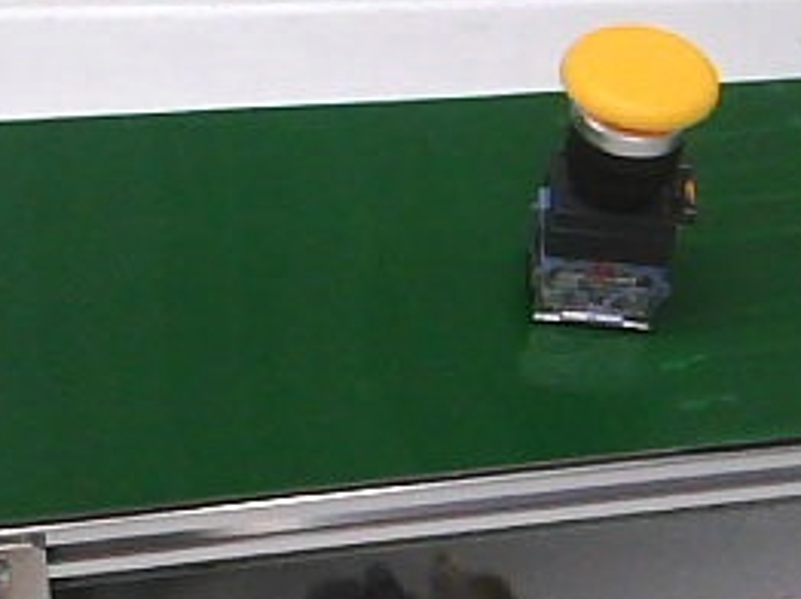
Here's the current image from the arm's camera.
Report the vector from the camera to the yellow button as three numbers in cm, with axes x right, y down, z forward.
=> [5.5, -6.1, 35.7]
